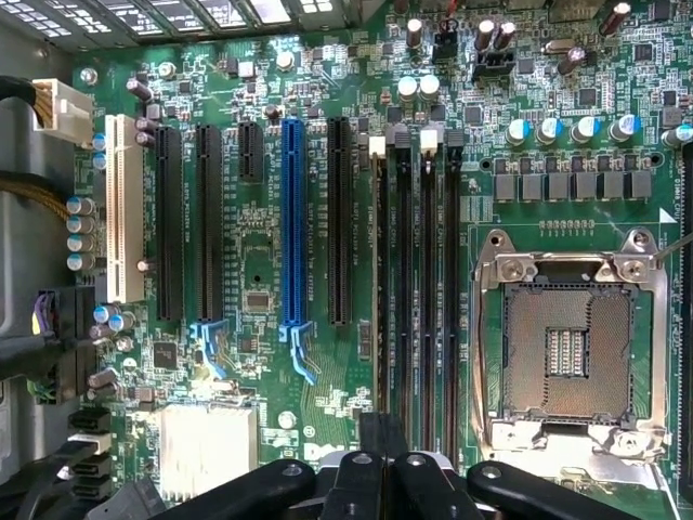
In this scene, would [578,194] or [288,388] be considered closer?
[578,194]

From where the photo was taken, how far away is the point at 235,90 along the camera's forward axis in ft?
0.66

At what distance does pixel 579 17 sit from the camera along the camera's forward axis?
0.571 ft

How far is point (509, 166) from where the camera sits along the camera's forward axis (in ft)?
0.59

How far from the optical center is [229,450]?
19.4 cm

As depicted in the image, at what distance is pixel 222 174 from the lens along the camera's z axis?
0.20 meters

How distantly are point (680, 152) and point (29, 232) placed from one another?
0.28 m

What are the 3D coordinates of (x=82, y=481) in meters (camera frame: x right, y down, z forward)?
(-0.130, 0.107, 0.208)

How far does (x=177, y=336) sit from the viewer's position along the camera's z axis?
207mm

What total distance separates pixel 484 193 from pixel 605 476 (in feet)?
0.40

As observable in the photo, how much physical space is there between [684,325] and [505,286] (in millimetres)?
72

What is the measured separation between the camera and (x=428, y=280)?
0.18 meters

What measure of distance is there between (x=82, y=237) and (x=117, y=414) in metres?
0.09

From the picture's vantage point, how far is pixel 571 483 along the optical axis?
0.18m

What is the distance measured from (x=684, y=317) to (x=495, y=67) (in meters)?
0.13

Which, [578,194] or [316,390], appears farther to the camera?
[316,390]

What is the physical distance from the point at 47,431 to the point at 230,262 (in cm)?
12.3

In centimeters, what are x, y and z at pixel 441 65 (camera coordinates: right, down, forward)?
(4.2, -8.7, 18.5)

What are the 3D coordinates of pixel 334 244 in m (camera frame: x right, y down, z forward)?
(-0.005, -0.009, 0.185)

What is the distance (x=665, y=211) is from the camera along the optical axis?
0.17 meters

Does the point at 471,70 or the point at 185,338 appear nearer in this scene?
the point at 471,70
